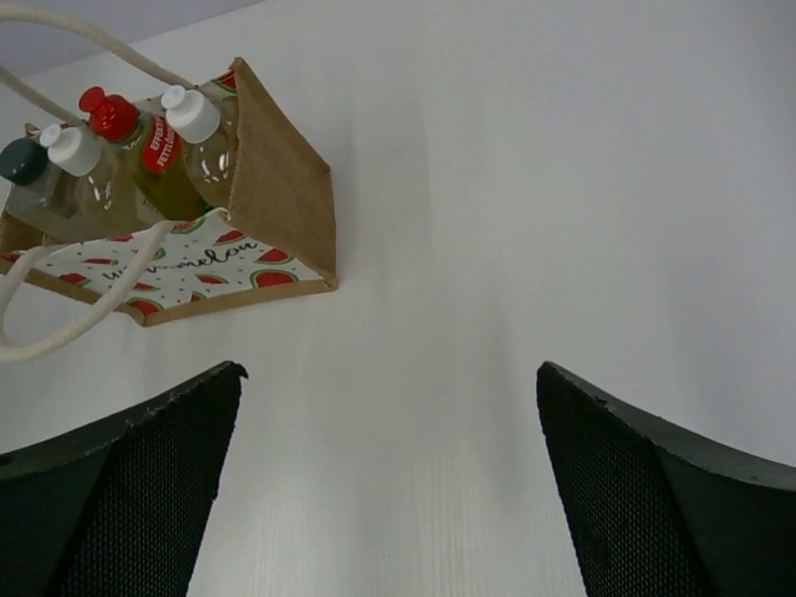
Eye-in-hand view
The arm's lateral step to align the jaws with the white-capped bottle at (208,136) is 0.126 m to the left.
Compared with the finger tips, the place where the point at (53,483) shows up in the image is lower.
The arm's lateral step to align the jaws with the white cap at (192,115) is 0.132 m to the left.
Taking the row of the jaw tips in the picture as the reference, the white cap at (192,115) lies above it.
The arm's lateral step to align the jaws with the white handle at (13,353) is 0.219 m to the left.
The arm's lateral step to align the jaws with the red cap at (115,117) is 0.183 m to the left.
